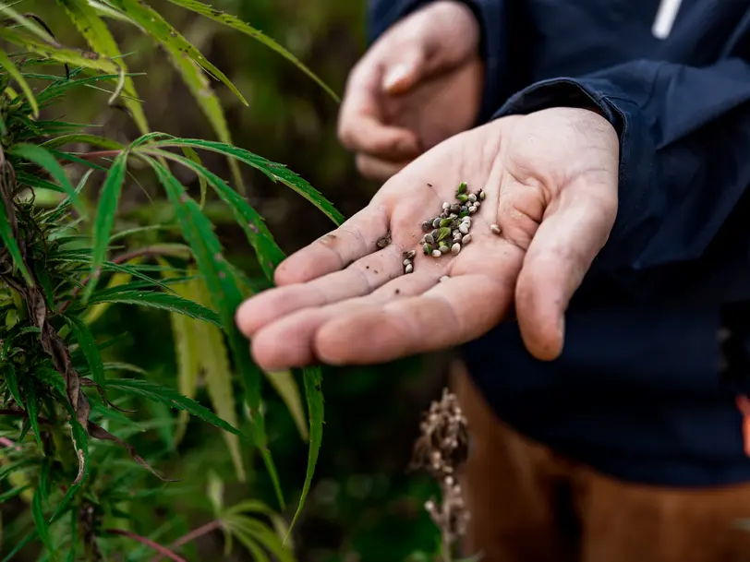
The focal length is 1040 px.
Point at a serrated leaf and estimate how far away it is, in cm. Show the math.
Pixel: (222, 302)
Edge pixels: (150, 158), (283, 504)
Size in the image = sqrt((283 - 150)^2 + (504 - 158)^2) = 371 px
Real size ≈ 13.1 cm
Distance = focal length * real size / size in the image = 1040 * 13.1 / 371 = 36.7 cm
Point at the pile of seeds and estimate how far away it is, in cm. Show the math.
Pixel: (452, 223)
Edge pixels: (429, 255), (479, 189)
Size in the image = sqrt((479 - 429)^2 + (255 - 189)^2) = 83 px
Real size ≈ 3.8 cm
Distance = focal length * real size / size in the image = 1040 * 3.8 / 83 = 47.6 cm
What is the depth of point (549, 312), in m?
0.396
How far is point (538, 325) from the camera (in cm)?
39.9
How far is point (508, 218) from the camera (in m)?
0.469
